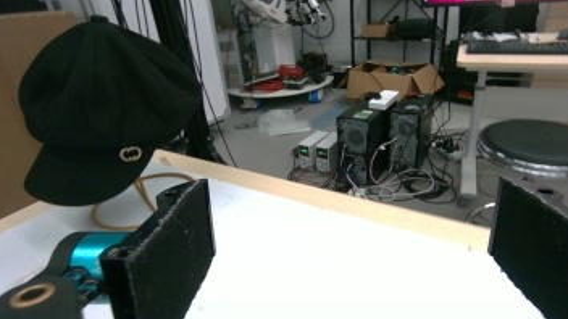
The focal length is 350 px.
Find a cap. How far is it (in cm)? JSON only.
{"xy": [108, 92], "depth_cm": 39.6}
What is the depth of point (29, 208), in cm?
60.1
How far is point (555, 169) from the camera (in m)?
0.898
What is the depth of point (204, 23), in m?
2.177
